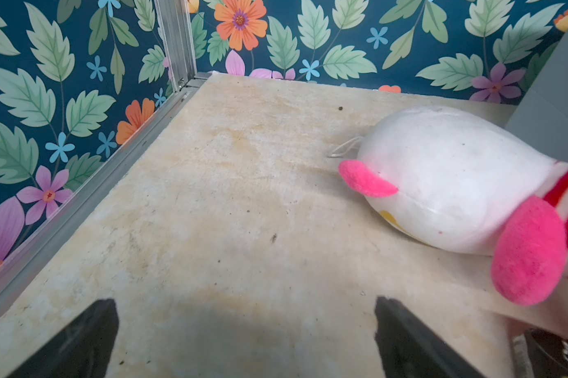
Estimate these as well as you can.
Q: To point the jaws dead-on at the pink striped plush toy, how much should they move horizontally and vertically in the gripper's frame? Use m.
A: 0.122 metres right, 0.002 metres up.
Q: Along the direction of approach, how far does the pink striped plush toy lie ahead of the tips? Use m.
A: 0.074 metres.
